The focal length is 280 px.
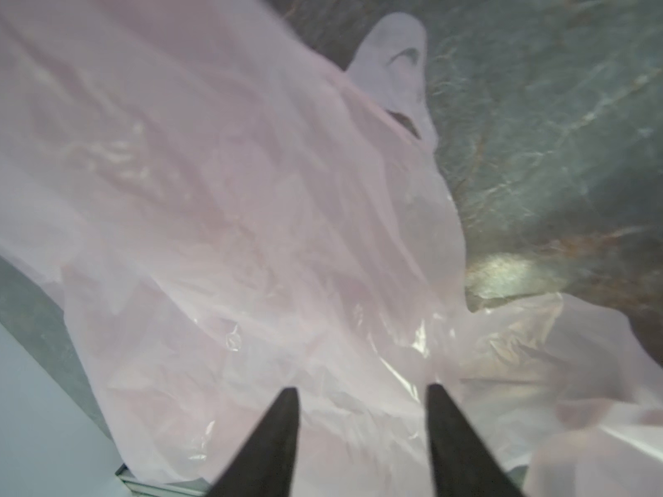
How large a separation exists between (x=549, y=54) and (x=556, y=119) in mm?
21

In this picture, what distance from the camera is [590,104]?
0.091 m

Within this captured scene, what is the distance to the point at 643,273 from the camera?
10.7 centimetres

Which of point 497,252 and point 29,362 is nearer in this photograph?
point 497,252

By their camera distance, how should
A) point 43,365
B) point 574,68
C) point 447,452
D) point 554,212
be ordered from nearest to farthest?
point 447,452, point 574,68, point 554,212, point 43,365

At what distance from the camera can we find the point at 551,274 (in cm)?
12.2

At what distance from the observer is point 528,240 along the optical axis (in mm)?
119

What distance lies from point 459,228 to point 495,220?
0.016m

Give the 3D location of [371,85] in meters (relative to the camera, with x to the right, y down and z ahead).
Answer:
(0.017, -0.063, 0.114)

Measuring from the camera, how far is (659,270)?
4.13 inches

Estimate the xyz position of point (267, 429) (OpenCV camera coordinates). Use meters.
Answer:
(-0.016, 0.043, 0.074)

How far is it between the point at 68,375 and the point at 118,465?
0.797 ft

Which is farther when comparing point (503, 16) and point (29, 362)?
point (29, 362)

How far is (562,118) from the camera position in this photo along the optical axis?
0.096 meters

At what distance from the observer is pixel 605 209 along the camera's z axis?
10.3 centimetres

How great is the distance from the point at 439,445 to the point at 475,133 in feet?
0.339

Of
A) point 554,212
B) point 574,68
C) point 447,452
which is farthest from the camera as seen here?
point 554,212

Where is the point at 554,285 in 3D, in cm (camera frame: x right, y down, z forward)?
(10.6, 1.6, 12.3)

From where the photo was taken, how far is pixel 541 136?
101mm

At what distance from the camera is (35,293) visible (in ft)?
0.986

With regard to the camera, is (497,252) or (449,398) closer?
(449,398)

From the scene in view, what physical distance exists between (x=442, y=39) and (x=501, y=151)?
4.6 cm

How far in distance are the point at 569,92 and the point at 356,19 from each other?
0.083 metres
